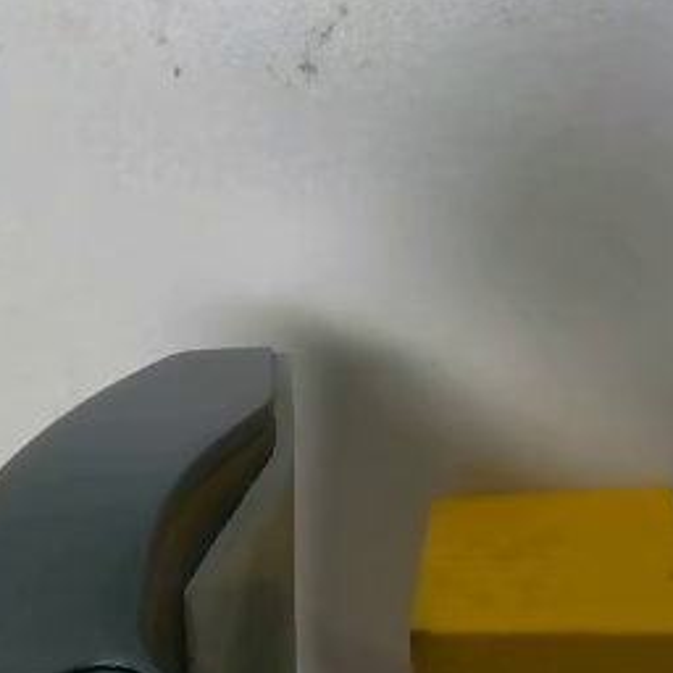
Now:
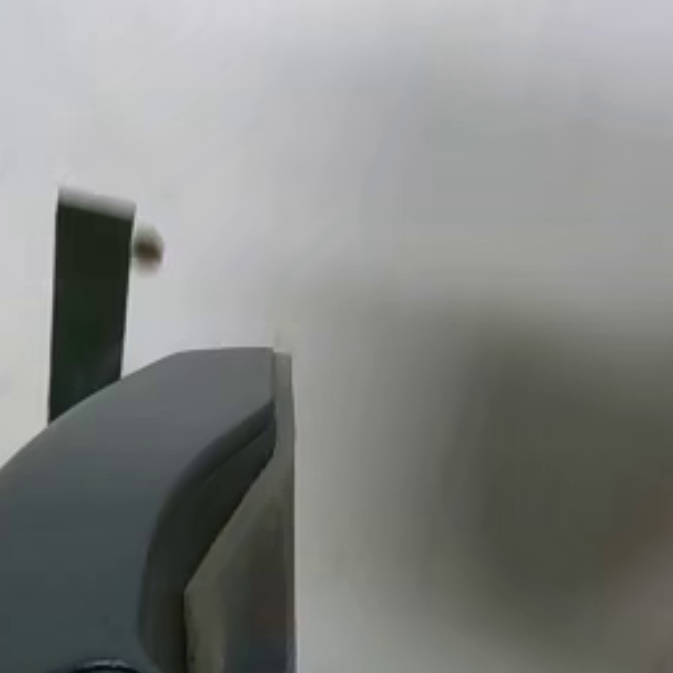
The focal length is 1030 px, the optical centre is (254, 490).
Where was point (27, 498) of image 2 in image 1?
on the gripper
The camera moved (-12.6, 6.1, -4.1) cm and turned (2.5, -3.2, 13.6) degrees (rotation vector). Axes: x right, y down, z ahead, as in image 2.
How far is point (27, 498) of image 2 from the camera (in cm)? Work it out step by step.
In image 1: it moves with the camera, so can't triangulate
Depth by eye ≈ 9.2 cm
